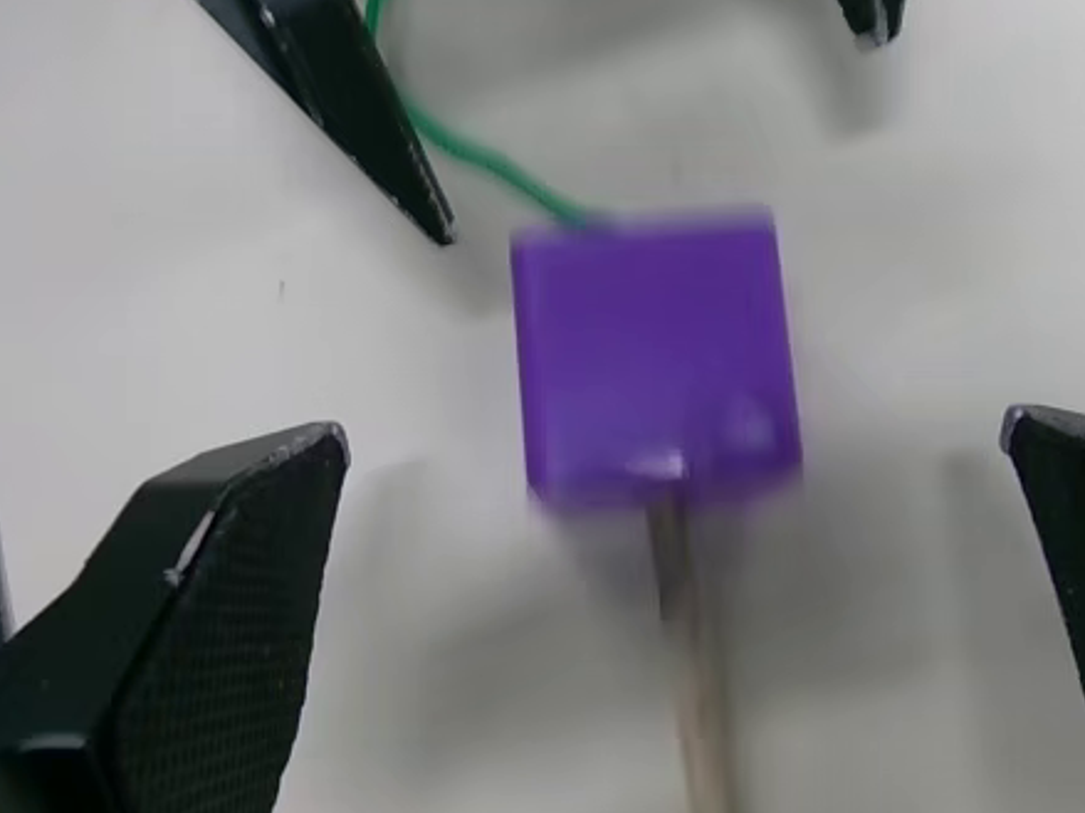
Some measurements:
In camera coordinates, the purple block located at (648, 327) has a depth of 9.8 centimetres.
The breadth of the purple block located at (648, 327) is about 2.7 centimetres.
